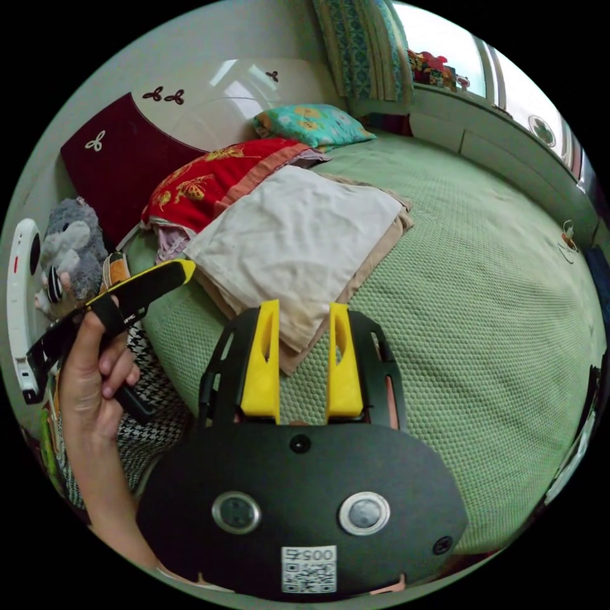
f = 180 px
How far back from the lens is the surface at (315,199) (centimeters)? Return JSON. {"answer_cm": 28.8}
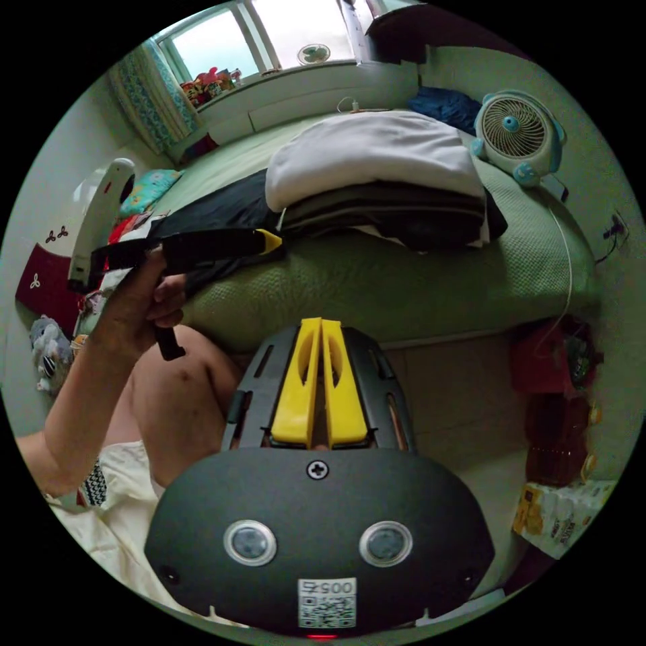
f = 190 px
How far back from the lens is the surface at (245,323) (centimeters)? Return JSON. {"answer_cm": 30.9}
